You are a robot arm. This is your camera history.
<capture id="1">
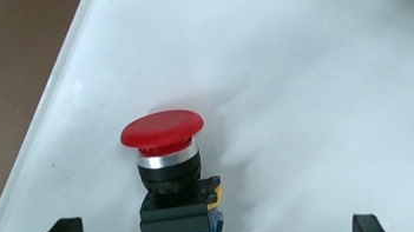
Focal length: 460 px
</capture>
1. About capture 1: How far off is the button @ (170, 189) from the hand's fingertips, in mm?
about 53 millimetres
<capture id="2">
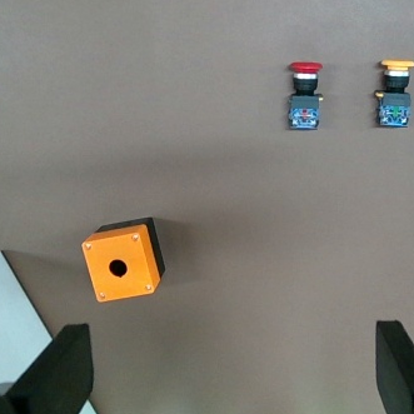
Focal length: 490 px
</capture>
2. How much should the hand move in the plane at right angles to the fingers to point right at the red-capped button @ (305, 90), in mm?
right: 62 millimetres and up: 87 millimetres
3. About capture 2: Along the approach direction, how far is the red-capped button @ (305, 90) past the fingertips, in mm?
about 420 millimetres
